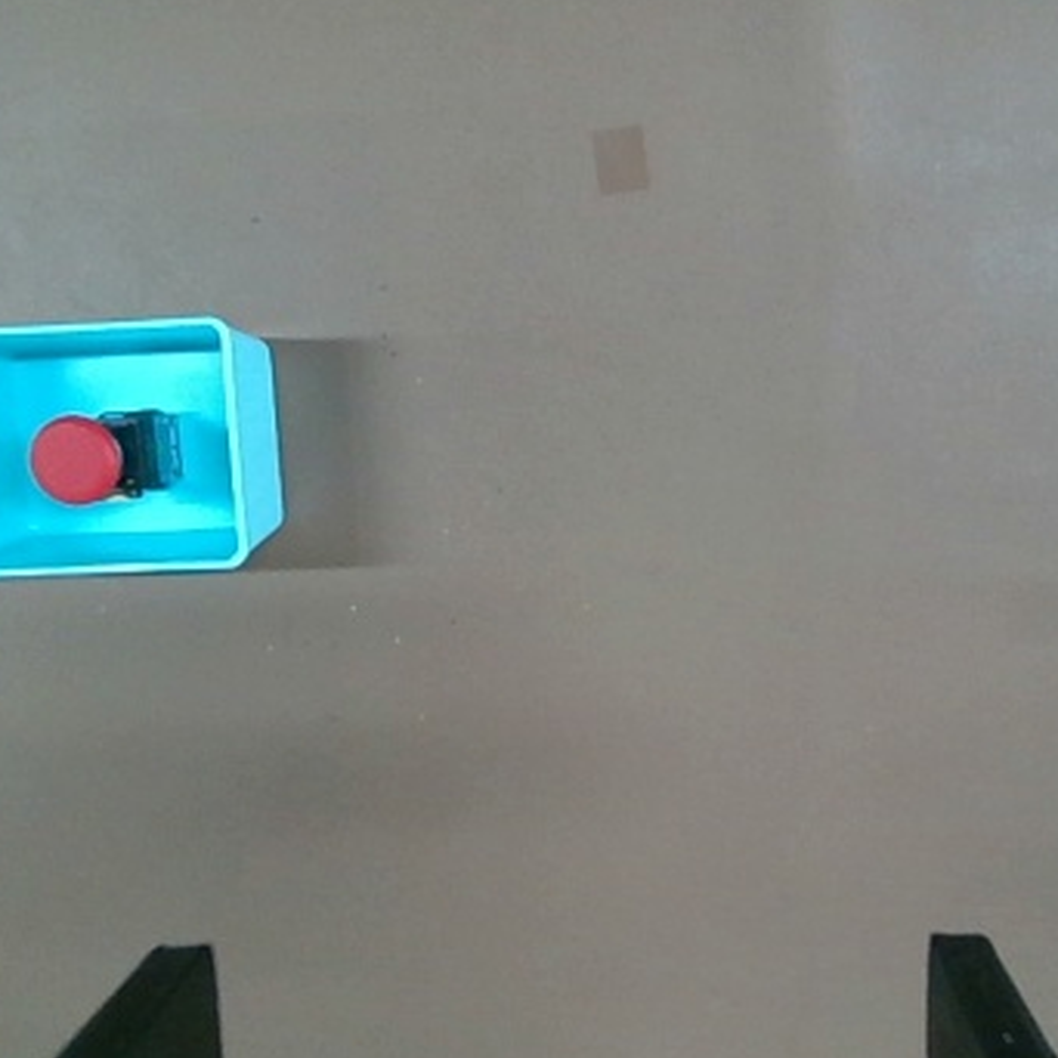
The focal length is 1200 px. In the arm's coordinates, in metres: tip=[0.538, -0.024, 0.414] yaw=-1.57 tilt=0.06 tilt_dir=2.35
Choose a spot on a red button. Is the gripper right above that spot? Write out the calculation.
Red button: pixel (72, 456)
Spot straight below the gripper: (672, 529)
Error right in the picture ≈ -0.251 m
Error up in the picture ≈ 0.047 m
Picture right, in the arm's axes = (cos(yaw), sin(yaw)) = (cos(-1.57), sin(-1.57)) = (0.001, -1.000)
Picture up, in the arm's axes = (-sin(yaw), cos(yaw)) = (1.000, 0.001)
Move = error right × picture right + error up × picture up = -0.251 × (0.001, -1.000) + 0.047 × (1.000, 0.001) = (0.047, 0.251) m
New position = tip + move = (0.538, -0.024) + (0.047, 0.251) = (0.585, 0.227) m
Length of the move = √(0.047² + 0.251²) = 0.255 m
Lined up (within 0.02 m)? 0.255 ≥ 0.02, so no
